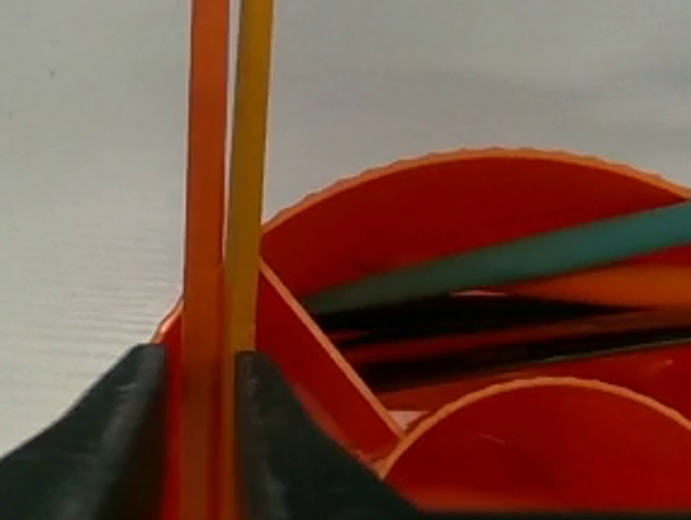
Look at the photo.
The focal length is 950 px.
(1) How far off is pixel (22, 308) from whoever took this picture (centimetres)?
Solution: 25
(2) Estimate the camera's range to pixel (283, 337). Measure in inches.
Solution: 6
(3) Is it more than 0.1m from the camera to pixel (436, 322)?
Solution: yes
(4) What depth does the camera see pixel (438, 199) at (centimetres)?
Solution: 18
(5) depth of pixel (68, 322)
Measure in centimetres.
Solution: 25
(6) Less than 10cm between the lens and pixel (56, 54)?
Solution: no
